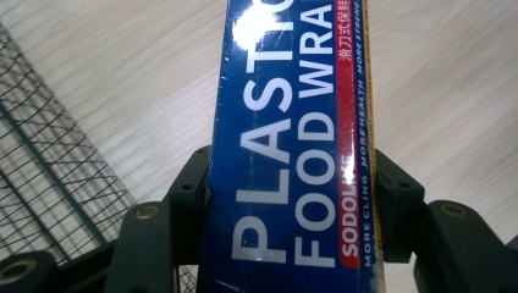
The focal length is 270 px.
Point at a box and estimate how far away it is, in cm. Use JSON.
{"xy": [287, 147], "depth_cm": 7.7}
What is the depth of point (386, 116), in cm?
26.8
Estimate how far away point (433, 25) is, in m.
0.276
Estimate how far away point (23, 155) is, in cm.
23.6
